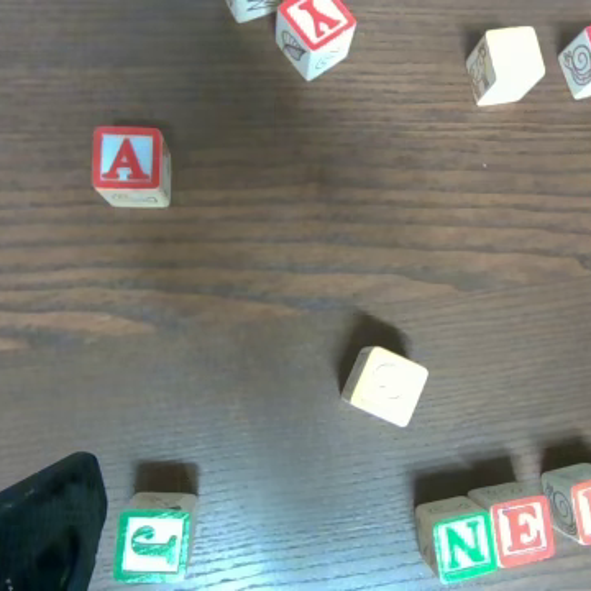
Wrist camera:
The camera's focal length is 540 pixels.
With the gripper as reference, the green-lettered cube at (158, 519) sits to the left.
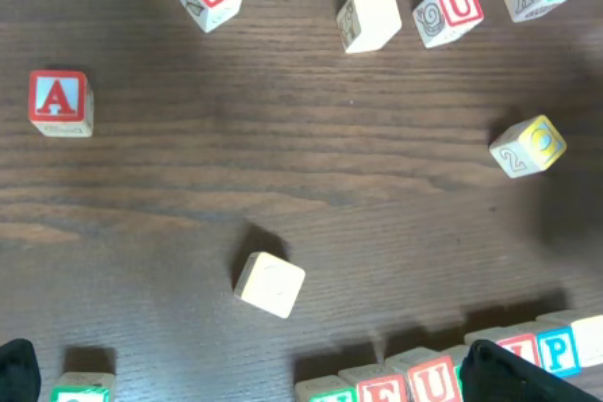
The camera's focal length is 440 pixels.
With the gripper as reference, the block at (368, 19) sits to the right.
